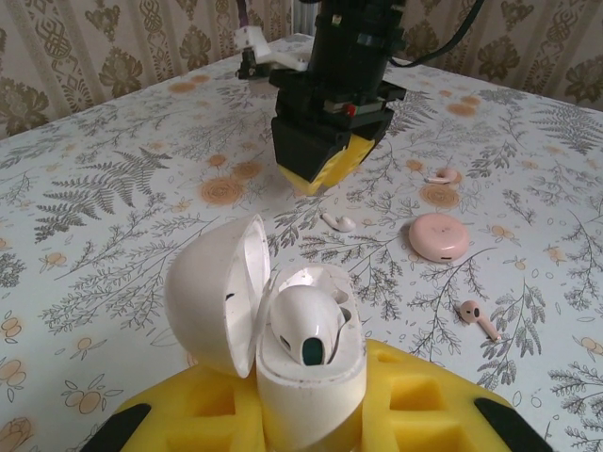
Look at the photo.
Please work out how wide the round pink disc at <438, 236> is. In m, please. 0.048 m.
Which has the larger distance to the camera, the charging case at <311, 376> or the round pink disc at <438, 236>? The round pink disc.
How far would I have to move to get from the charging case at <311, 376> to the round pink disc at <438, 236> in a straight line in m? 0.267 m.
